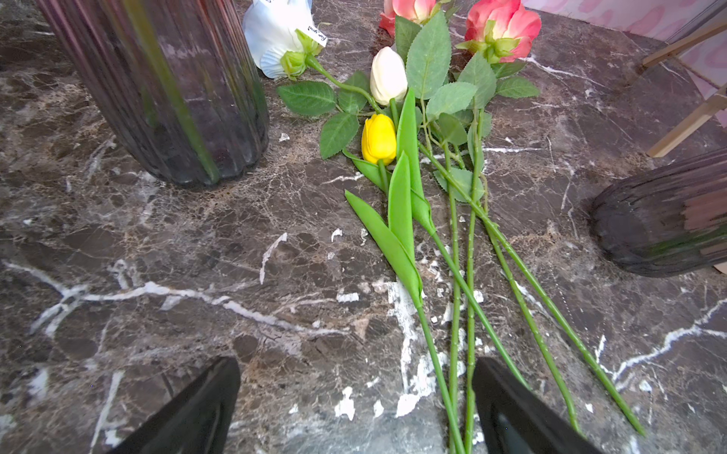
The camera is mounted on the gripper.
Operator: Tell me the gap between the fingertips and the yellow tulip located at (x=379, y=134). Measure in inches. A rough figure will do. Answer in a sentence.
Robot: The straight-line distance between the gripper tips and the yellow tulip located at (x=379, y=134) is 8 inches.
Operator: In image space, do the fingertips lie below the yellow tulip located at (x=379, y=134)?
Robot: Yes.
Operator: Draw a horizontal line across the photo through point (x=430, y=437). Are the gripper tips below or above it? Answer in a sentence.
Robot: The gripper tips appear above point (x=430, y=437) in the photo.
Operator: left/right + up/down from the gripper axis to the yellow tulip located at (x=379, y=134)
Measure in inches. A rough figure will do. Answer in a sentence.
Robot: In the tool frame, pointing the fingers straight at the yellow tulip located at (x=379, y=134) calls for a shift of 1 inch right and 2 inches up.
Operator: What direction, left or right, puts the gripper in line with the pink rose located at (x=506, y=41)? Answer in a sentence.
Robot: With the gripper as reference, the pink rose located at (x=506, y=41) sits to the right.
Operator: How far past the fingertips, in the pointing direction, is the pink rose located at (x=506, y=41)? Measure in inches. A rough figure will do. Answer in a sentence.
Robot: The approach-axis offset between the TCP and the pink rose located at (x=506, y=41) is 11 inches.
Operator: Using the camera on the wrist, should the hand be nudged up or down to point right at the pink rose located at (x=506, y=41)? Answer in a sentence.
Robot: In the camera picture, the vertical way to aim at the pink rose located at (x=506, y=41) is up.
